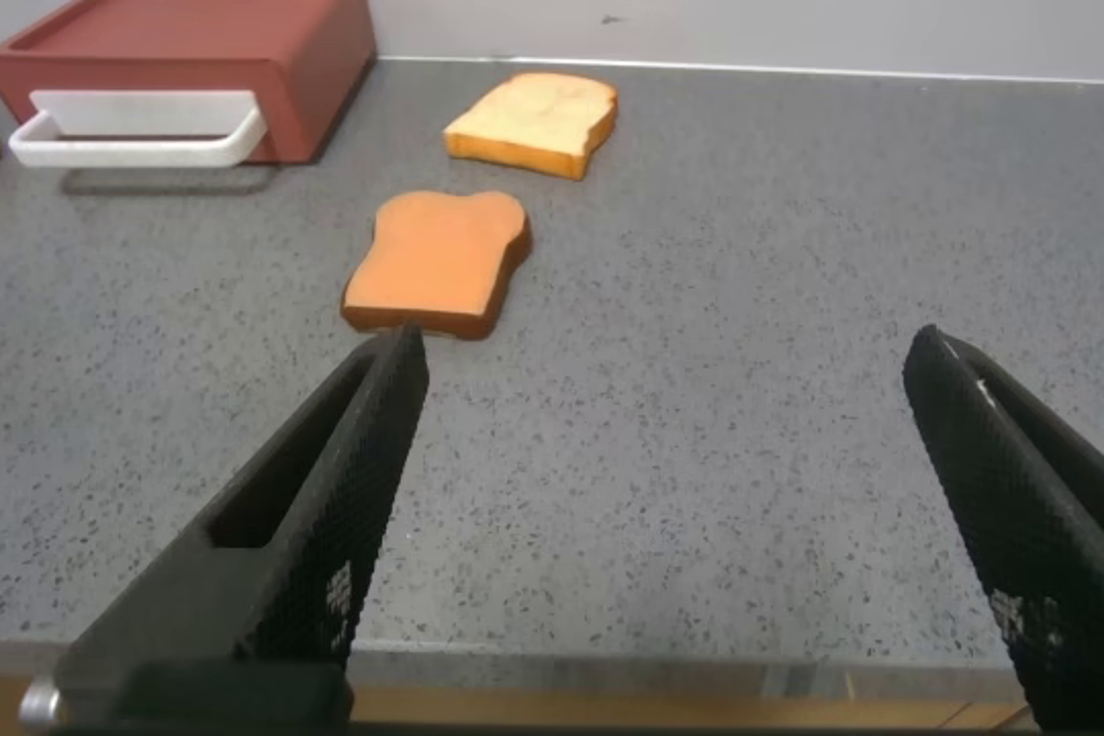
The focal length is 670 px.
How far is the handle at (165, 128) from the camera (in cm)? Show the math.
Physical size ≈ 15.6 cm
Opposite edges: (19, 128), (266, 128)
Apparent size = 266 - 19 = 247 px
Distance from the camera = focal length * physical size / apparent size = 670 * 15.6 / 247 = 42.3 cm
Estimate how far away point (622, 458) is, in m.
0.312
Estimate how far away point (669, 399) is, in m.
0.339
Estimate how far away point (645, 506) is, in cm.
29.5
